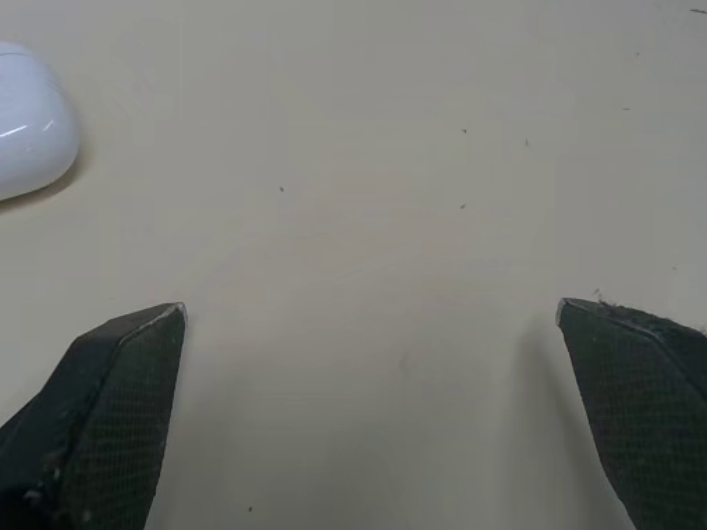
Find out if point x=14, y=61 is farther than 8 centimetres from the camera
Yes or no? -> Yes
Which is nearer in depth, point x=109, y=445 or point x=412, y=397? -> Point x=109, y=445
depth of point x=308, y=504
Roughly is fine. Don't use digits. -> Nine centimetres
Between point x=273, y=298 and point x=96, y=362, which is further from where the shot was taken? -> Point x=273, y=298
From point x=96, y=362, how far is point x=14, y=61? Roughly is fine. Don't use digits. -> Nine centimetres
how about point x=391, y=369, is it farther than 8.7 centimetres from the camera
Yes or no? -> Yes
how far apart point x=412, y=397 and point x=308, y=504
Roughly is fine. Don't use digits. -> Three centimetres
